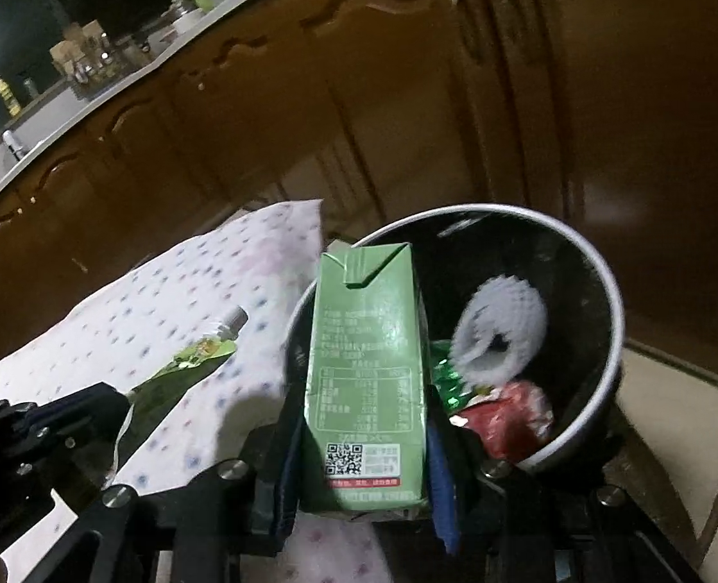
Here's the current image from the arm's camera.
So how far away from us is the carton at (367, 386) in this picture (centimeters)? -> approximately 10.7 cm
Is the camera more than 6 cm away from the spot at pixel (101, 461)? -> yep
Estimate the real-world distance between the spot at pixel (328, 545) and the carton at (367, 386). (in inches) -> approximately 5.0 in
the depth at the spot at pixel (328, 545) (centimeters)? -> approximately 17.4 cm
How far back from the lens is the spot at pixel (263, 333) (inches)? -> approximately 11.7 in
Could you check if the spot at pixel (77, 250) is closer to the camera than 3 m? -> yep
